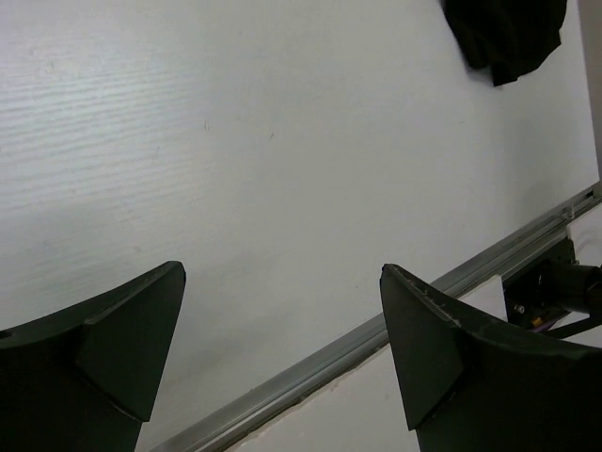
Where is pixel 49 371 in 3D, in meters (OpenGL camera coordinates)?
(-0.047, -0.027, -0.070)

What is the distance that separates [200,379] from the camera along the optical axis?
264 millimetres

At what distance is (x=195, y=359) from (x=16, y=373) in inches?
8.35

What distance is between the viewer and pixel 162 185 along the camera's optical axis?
0.807 ft

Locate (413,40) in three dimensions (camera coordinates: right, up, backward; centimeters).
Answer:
(12.0, 18.9, -36.7)

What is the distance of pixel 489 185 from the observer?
1.457 ft

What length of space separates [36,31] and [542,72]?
578mm

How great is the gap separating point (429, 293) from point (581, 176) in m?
0.64

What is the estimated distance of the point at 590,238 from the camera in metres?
0.58

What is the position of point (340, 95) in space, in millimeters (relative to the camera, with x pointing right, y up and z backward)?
(41, 117, -322)

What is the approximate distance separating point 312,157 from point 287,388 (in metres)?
0.19

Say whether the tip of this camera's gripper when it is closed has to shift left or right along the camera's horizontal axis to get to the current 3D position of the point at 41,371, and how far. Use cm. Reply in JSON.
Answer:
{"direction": "left", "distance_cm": 4.1}

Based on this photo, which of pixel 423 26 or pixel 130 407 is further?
pixel 423 26

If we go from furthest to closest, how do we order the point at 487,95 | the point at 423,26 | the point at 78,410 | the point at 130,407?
the point at 487,95
the point at 423,26
the point at 130,407
the point at 78,410

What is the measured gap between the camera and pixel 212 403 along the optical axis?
269 millimetres

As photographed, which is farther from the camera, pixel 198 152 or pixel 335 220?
pixel 335 220

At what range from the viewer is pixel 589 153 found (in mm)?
586

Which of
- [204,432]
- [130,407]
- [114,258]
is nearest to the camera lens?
[130,407]

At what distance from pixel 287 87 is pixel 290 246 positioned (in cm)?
12.7

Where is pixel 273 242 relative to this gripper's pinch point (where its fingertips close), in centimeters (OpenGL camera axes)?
(-1.1, 0.7, -14.2)

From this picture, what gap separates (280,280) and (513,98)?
0.39 m

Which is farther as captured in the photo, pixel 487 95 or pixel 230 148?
pixel 487 95

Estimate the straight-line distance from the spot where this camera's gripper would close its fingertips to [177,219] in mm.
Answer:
129

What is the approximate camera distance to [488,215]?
1.461ft

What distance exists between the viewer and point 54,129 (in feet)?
0.70

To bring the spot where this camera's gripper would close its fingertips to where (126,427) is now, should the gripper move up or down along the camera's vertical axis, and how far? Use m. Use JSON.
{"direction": "down", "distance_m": 0.038}

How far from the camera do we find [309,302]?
312 mm
